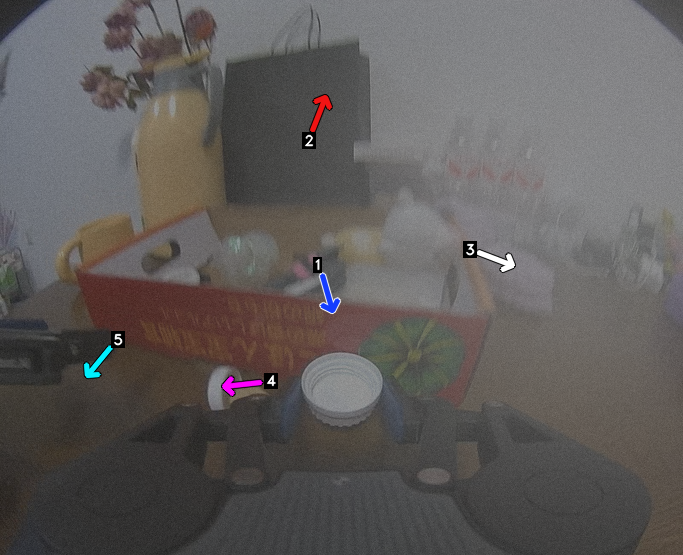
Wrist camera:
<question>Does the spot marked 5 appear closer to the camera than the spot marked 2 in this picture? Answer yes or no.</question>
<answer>yes</answer>
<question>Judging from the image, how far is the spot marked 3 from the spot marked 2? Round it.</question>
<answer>37 cm or so.</answer>
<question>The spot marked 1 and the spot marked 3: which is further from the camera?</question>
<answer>The spot marked 3.</answer>
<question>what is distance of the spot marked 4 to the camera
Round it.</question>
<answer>The camera is 17 cm from the spot marked 4.</answer>
